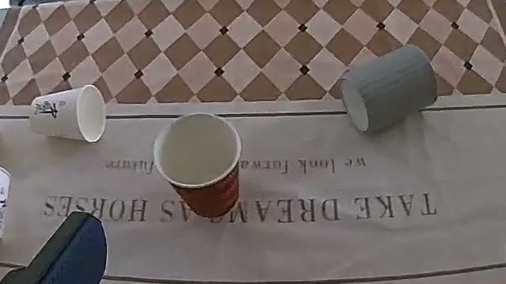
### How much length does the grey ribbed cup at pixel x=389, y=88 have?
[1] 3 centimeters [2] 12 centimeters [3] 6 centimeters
2

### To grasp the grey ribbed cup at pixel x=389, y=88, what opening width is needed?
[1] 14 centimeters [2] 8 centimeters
2

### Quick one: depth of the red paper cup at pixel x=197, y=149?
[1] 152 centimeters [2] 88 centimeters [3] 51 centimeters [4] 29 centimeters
3

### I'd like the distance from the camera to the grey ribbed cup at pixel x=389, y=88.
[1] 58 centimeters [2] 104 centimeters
1

